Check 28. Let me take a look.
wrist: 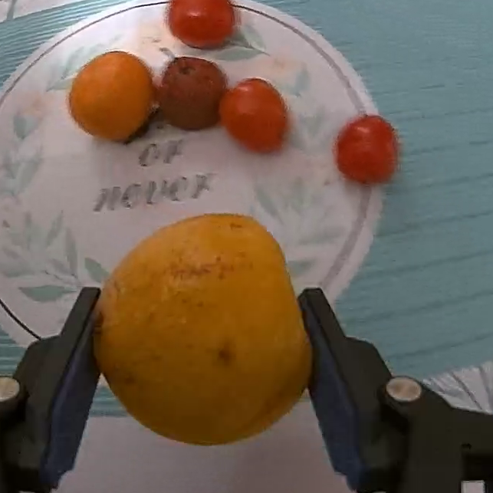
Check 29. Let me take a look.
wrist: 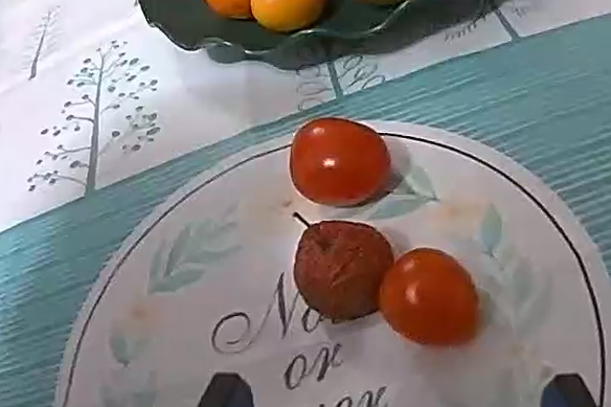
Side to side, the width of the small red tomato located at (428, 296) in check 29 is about 1.2 inches.
